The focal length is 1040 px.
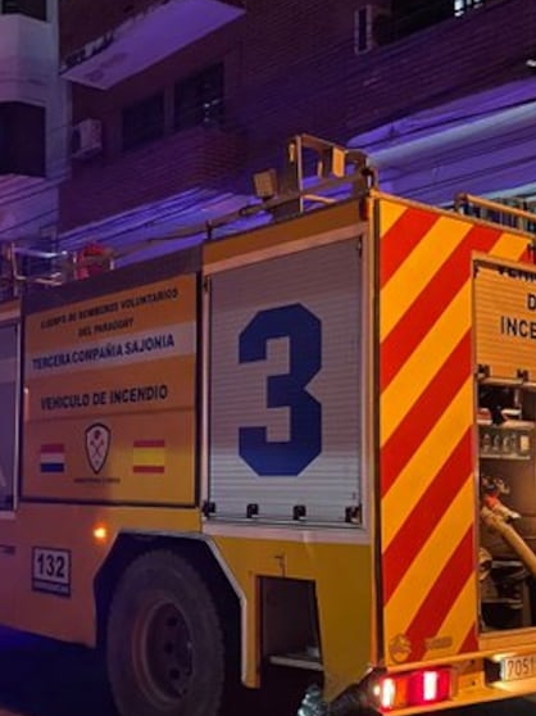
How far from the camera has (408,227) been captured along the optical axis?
17.3ft

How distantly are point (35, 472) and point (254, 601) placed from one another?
2575 millimetres

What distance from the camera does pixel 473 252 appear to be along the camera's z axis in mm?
5662

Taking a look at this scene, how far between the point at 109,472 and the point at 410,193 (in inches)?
313

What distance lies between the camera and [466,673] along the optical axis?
5216mm

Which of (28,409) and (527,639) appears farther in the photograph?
(28,409)

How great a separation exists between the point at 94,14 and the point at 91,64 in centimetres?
90

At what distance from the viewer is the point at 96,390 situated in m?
6.92

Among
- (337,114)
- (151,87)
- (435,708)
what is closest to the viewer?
(435,708)

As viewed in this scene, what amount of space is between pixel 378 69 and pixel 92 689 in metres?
8.54

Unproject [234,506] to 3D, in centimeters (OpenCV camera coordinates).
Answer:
(-19, 82, 573)

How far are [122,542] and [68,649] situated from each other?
135 inches

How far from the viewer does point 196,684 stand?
5812mm

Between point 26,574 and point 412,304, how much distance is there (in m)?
3.75

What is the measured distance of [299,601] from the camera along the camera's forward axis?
5.58m

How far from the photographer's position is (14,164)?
2205cm

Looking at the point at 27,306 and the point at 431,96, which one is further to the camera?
the point at 431,96

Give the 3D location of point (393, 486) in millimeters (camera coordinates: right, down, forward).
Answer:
(600, 622, 5016)

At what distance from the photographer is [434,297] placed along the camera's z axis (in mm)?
5368

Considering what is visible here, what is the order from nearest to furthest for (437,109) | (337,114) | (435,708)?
(435,708), (437,109), (337,114)

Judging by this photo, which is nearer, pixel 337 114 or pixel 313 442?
pixel 313 442

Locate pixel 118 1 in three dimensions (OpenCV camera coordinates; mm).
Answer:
(-2690, -6368, 19016)

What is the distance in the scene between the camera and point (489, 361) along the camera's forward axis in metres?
5.70
